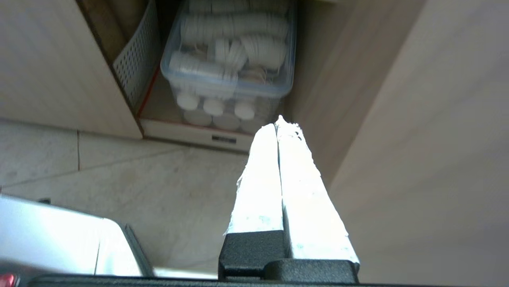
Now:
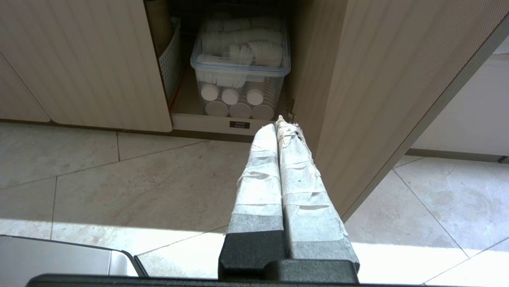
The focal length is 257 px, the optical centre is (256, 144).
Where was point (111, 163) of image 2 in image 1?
[69, 173]
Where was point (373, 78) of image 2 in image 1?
[414, 245]
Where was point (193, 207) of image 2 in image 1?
[163, 237]
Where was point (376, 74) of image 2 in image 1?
[422, 248]
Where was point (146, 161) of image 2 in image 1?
[111, 172]
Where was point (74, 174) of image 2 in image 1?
[22, 186]
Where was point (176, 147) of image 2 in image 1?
[148, 155]
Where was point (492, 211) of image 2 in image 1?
hidden
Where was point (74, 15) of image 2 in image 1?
out of view
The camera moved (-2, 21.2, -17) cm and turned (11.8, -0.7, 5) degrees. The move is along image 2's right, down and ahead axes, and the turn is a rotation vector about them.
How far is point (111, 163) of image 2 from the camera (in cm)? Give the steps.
Same point in image 1: (69, 173)
Lens distortion: small
With the camera's turn undone = (69, 173) rotated by (-11.8, 0.7, -5) degrees = (70, 245)
Disparity in y = 245 - 163 = 82 px
Pixels from centre = 245 - 144 = 101 px
Depth = (focal length * move down - pixels from centre * move ahead) / disparity = (257 * 21.2 - 101 * (-17)) / 82 = (5448.4 - (-1717)) / 82 = 7165.4 / 82 = 87.4 cm
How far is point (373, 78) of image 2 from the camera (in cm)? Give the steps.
Same point in image 1: (414, 245)
Lens distortion: small
With the camera's turn undone = (414, 245) rotated by (-11.8, 0.7, -5) degrees = (447, 297)
Disparity in y = 297 - 78 = 219 px
Pixels from centre = 297 - 144 = 153 px
Depth = (focal length * move down - pixels from centre * move ahead) / disparity = (257 * 21.2 - 153 * (-17)) / 219 = (5448.4 - (-2601)) / 219 = 8049.4 / 219 = 36.8 cm
